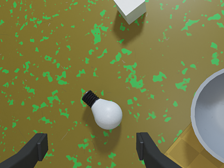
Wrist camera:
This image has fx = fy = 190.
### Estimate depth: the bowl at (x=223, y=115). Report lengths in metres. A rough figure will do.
0.17 meters.

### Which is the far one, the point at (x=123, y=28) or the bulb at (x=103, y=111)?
The point at (x=123, y=28).

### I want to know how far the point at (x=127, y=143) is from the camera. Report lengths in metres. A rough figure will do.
0.20 meters.

